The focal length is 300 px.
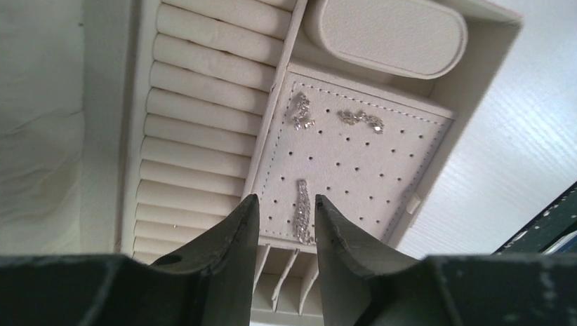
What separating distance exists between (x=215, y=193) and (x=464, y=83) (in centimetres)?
15.2

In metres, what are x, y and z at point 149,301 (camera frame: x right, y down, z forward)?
(-0.019, 0.018, 0.040)

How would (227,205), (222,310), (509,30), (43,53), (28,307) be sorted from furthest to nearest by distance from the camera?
(227,205) → (509,30) → (43,53) → (222,310) → (28,307)

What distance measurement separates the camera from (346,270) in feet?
0.209

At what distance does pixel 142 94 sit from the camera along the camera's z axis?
0.484ft

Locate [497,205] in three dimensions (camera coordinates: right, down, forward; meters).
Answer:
(0.208, 0.043, 0.297)

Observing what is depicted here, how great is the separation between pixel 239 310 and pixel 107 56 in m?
0.117

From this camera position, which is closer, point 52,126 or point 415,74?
point 52,126

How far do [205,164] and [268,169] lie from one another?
3.6 cm

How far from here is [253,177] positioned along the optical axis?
0.558ft

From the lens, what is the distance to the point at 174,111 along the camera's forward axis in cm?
15.8

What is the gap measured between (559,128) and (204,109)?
0.304 metres

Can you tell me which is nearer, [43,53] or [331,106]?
[43,53]

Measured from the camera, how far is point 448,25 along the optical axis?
0.135 m

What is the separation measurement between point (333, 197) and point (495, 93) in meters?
0.172

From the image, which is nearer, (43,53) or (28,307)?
(28,307)

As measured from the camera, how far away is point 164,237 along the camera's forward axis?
0.622 ft

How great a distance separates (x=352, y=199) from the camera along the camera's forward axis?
185 millimetres

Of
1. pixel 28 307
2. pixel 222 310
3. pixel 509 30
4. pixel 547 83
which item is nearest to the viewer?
pixel 28 307

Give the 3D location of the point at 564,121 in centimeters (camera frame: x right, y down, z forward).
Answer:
(24.2, -3.6, 26.2)

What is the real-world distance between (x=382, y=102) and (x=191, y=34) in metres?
0.101

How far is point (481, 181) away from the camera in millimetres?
282

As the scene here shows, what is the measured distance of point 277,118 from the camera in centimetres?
15.8
